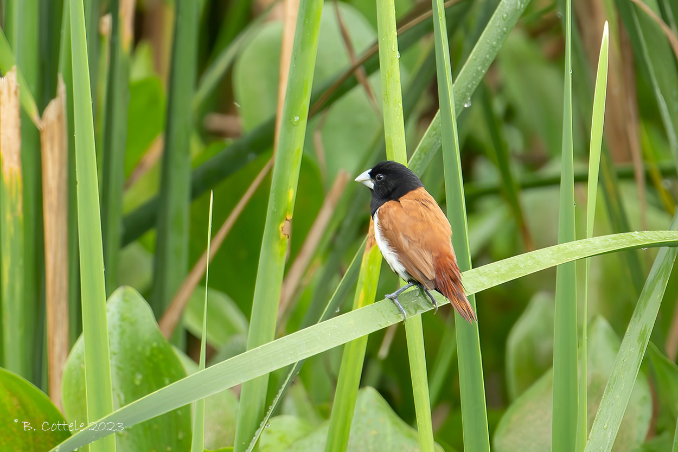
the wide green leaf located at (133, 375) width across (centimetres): 7.9
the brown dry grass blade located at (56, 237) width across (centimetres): 1.5
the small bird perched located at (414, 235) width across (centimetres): 4.3
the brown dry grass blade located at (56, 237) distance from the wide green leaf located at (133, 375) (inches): 4.6
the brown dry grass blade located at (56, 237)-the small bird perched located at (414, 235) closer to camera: small bird perched
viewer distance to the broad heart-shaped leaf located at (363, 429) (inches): 20.0
